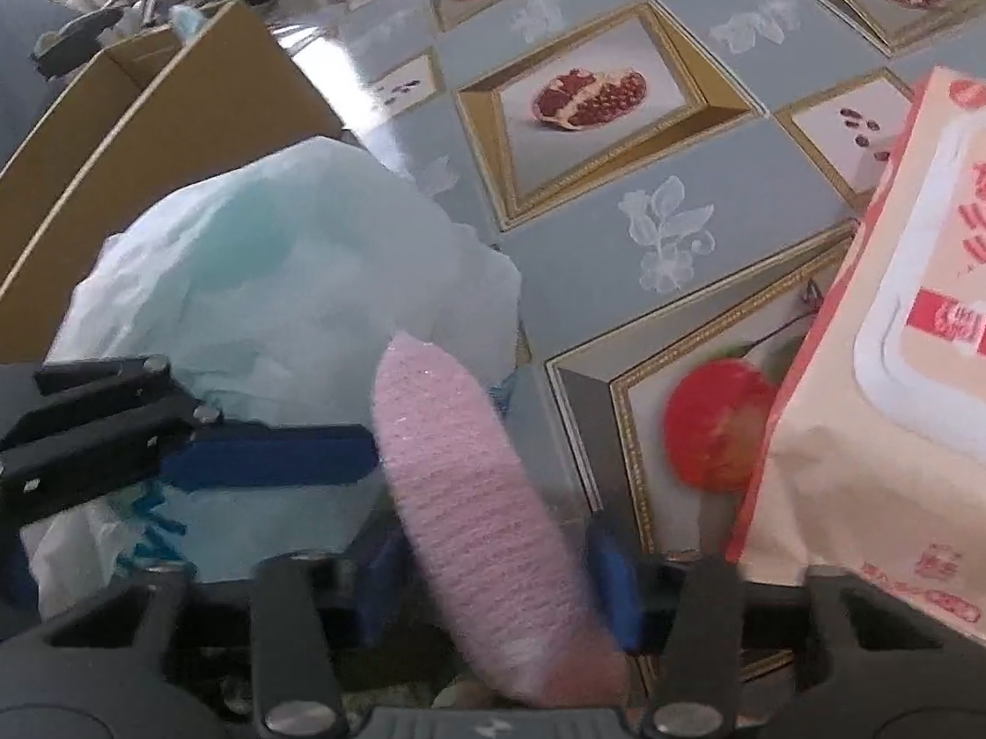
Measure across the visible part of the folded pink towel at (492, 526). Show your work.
Physical size ≈ 2.7 cm
Opposite edges: (417, 562), (543, 503)
Size in the image = √((543 - 417)² + (562 - 503)²) = 139 px
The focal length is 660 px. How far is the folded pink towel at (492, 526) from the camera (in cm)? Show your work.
Distance = focal length × physical size / size in the image = 660 × 2.7 / 139 = 12.8 cm
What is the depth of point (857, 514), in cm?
12.1
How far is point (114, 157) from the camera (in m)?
0.29
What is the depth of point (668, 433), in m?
0.21
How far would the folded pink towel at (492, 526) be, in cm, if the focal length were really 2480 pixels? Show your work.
Distance = focal length × physical size / size in the image = 2480 × 2.7 / 139 = 48.2 cm
